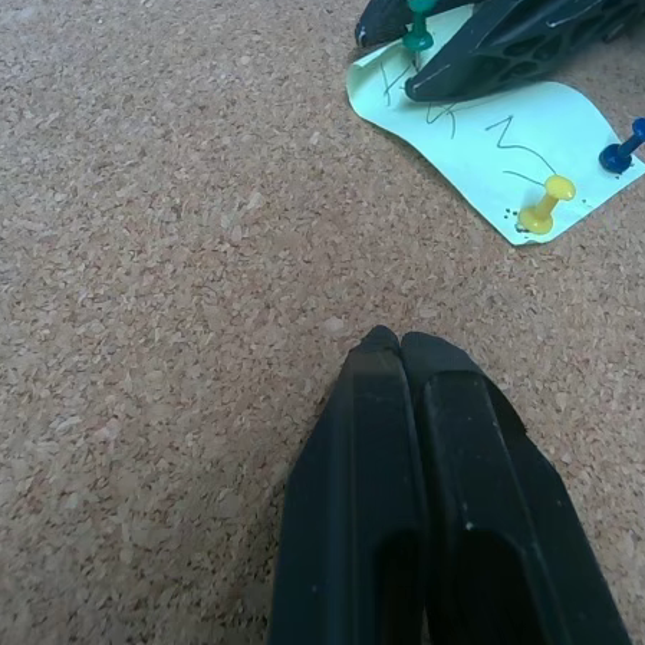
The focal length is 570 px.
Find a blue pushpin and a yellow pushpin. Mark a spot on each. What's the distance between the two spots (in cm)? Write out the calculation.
Blue pushpin: at (616, 155), depth ≈ 14.0 cm
Yellow pushpin: at (536, 220), depth ≈ 12.8 cm
Gap in the image plane ≈ 3.0 cm
Depth gap = 14.0 - 12.8 = 1.2 cm
Straight-line distance = √(gap in the image plane² + depth gap²) = √(3.0² + 1.2²) = 3.2 cm
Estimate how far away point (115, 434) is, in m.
0.093
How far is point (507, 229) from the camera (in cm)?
12.7
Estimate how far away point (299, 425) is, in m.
0.097
